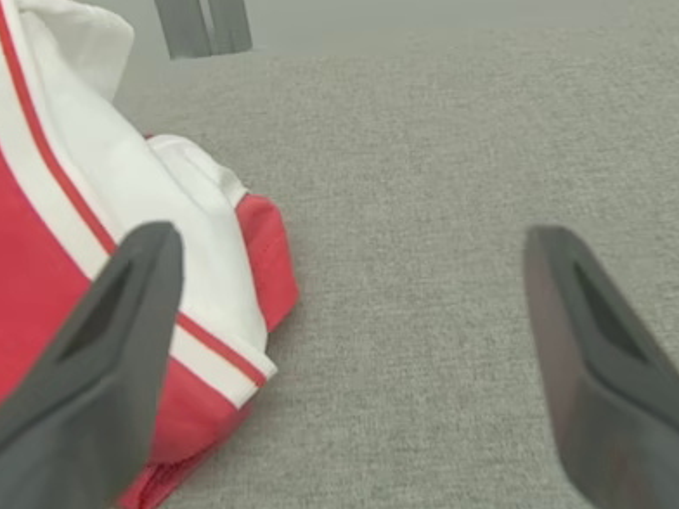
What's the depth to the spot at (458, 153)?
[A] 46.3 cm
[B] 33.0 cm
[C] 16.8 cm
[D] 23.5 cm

[B]

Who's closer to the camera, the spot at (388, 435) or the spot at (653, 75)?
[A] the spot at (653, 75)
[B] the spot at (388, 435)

[B]

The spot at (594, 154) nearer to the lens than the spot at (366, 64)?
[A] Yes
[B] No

[A]

